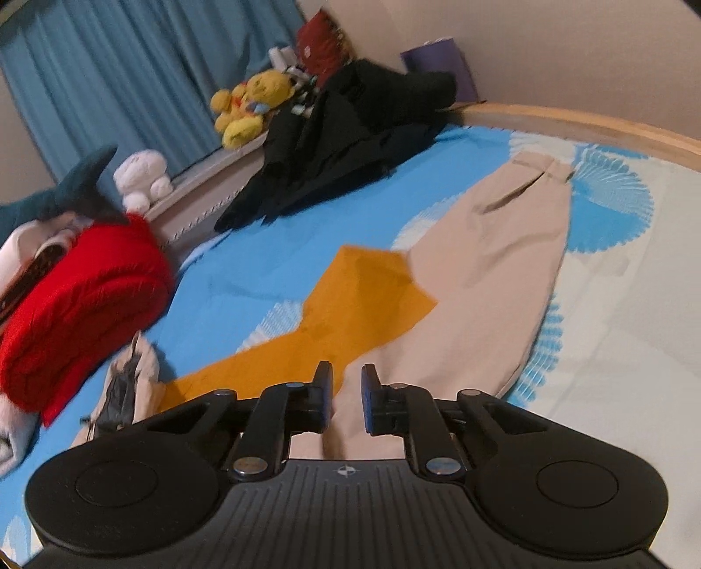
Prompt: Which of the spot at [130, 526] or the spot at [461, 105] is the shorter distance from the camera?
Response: The spot at [130, 526]

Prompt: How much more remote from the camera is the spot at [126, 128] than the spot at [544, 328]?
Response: 0.98 m

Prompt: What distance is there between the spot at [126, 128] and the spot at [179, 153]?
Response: 0.35 m

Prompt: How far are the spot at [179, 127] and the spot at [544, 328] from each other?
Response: 1.79 m

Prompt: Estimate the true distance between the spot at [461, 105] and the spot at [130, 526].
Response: 0.92 m

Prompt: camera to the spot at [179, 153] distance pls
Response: 1.46 m

